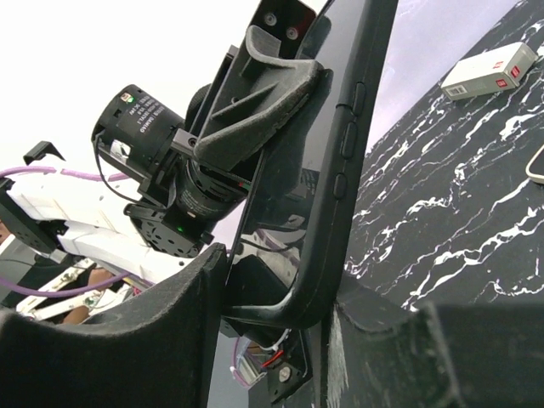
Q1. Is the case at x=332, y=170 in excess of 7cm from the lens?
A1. Yes.

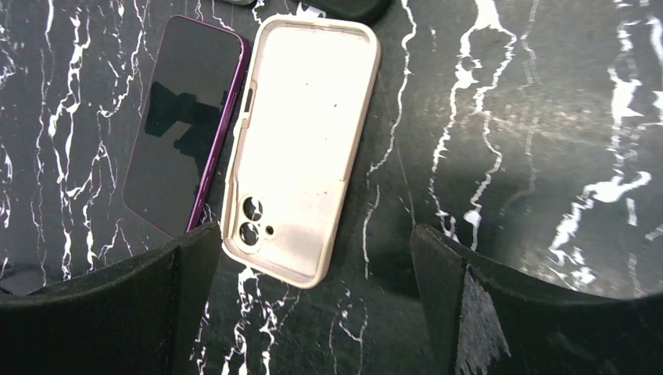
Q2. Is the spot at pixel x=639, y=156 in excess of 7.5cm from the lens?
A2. Yes.

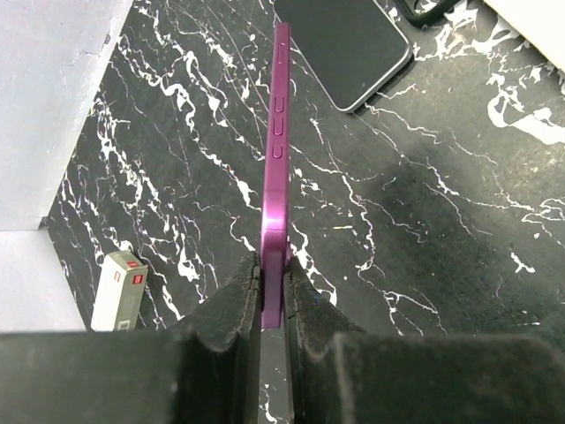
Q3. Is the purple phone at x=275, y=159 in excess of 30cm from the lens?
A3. No.

